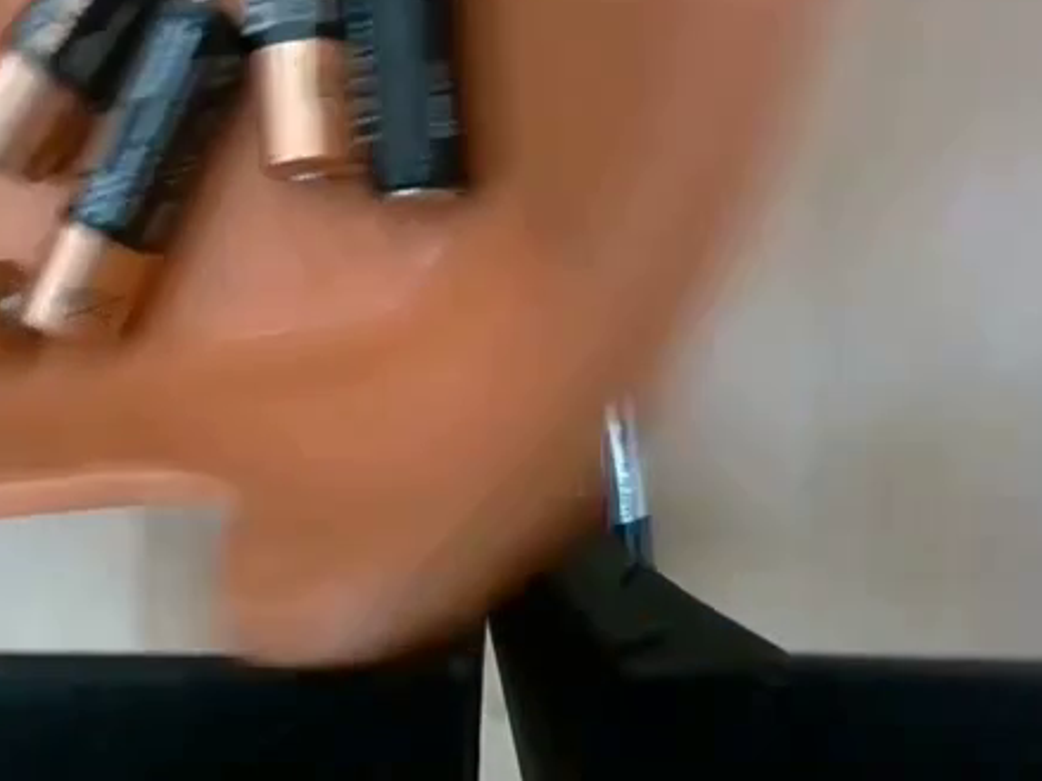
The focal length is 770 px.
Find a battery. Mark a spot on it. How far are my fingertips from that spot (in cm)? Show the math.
Where the fingertips would meet: pixel (492, 487), depth ≈ 10.9 cm
Battery: pixel (117, 231), depth ≈ 11.3 cm
Ahead = object depth − fingertip depth = 11.3 − 10.9 = 0.4 cm
Right of the fingertips ≈ -5.5 cm
Down from the fingertips ≈ -3.7 cm
Total distance = √(ahead² + right² + down²) = √(0.4² + (-5.5)² + (-3.7)²) = 6.6 cm
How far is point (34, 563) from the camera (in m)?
0.12
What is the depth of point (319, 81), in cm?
10.9
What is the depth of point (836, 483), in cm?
10.2
